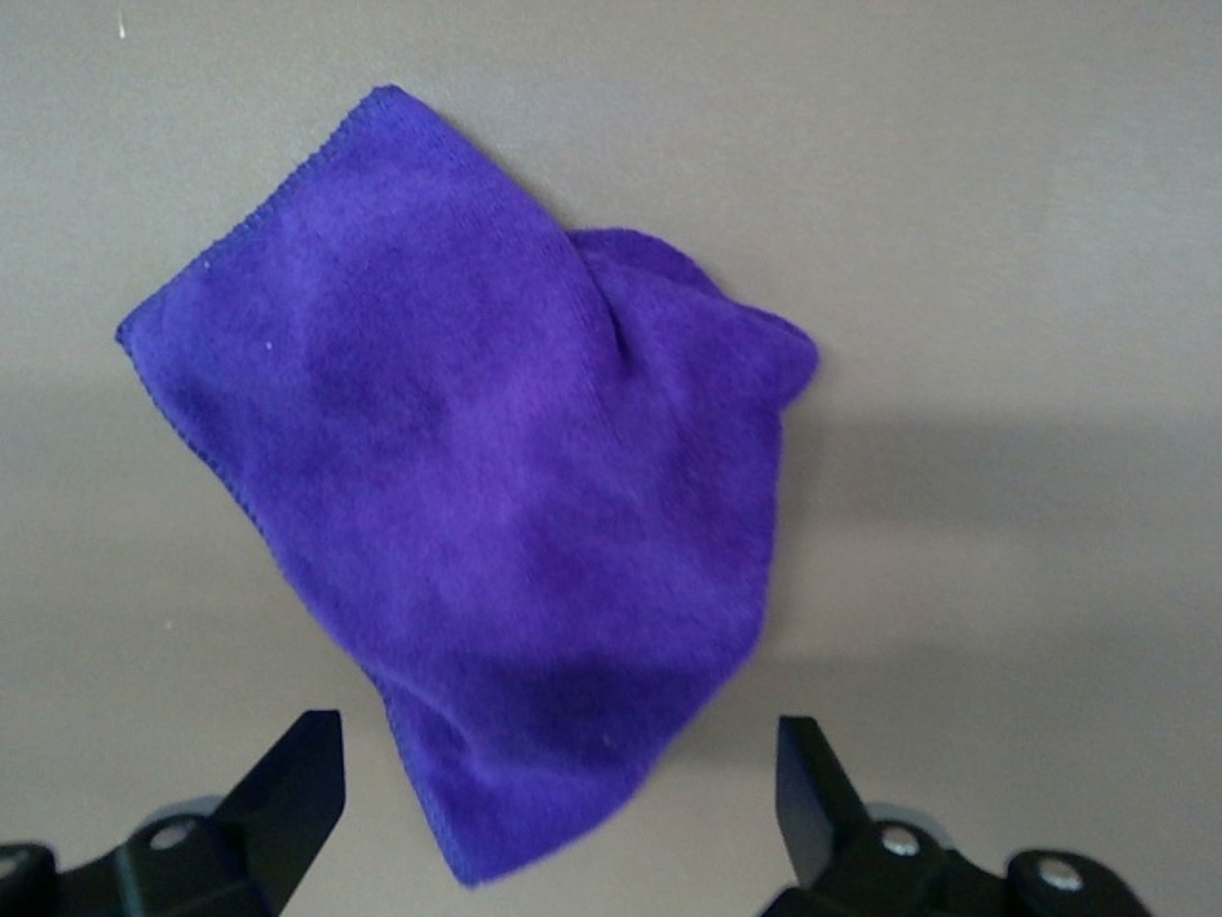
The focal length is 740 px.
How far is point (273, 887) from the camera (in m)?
0.119
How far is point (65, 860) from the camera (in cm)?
25.9
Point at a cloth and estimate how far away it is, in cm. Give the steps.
Pixel: (489, 428)
Opposite edges: (261, 204), (713, 694)
Span in the image = √((713 − 261)² + (694 − 204)²) = 667 px
True span ≈ 18.1 cm
Distance = focal length × true span ÷ span in the image = 740 × 18.1 ÷ 667 = 20.1 cm
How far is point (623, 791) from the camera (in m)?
0.217
